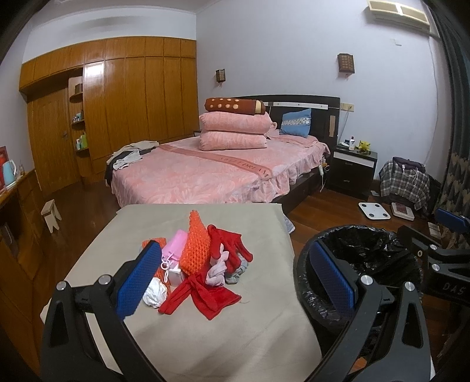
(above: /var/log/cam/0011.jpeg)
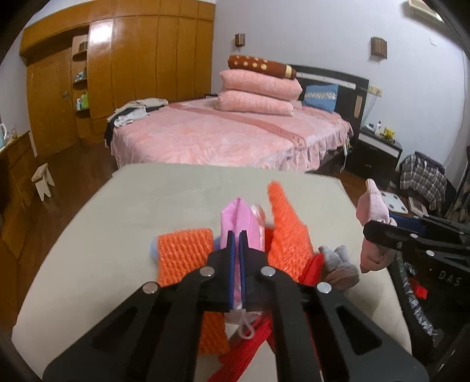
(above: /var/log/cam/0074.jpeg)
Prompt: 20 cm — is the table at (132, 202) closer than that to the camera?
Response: No.

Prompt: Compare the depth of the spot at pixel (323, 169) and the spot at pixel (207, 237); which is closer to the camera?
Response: The spot at pixel (207, 237).

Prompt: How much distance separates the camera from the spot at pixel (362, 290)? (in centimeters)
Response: About 17.5 cm.

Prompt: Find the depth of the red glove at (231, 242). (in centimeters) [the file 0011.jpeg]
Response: About 35.4 cm.

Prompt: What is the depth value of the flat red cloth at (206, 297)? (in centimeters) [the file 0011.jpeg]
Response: About 27.3 cm.

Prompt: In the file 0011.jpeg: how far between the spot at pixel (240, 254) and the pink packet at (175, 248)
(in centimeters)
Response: About 13.2 cm.

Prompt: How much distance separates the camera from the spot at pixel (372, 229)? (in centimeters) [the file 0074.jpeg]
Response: About 11.6 cm.

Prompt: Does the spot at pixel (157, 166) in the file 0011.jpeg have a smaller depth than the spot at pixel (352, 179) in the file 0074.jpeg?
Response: Yes.

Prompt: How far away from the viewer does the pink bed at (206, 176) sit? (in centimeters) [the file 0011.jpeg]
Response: About 99.5 cm.

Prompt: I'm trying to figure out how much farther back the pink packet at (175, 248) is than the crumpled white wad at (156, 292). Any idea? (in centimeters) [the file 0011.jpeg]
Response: About 6.9 cm.

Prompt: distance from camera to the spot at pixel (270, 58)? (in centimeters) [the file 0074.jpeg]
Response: About 204.9 cm.

